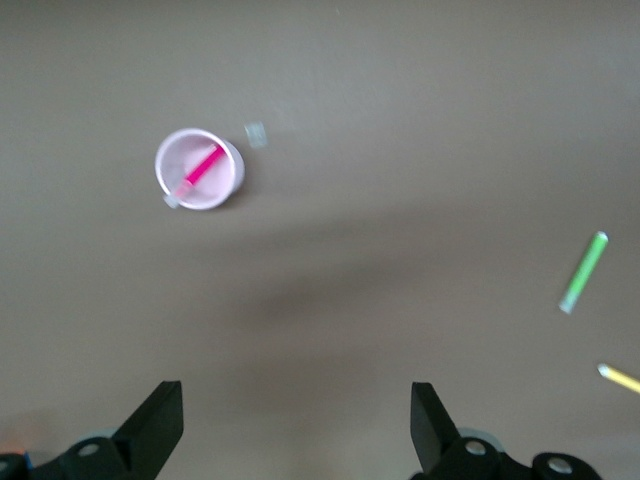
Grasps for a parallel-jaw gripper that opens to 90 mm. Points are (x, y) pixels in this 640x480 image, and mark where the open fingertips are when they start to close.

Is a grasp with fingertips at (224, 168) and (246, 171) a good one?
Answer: Yes

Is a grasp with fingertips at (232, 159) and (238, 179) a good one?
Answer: No

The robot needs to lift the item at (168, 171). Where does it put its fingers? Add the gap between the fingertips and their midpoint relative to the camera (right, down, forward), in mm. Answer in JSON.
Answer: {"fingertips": [[206, 222], [207, 182]], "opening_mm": 49, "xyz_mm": [-143, -51, 477]}

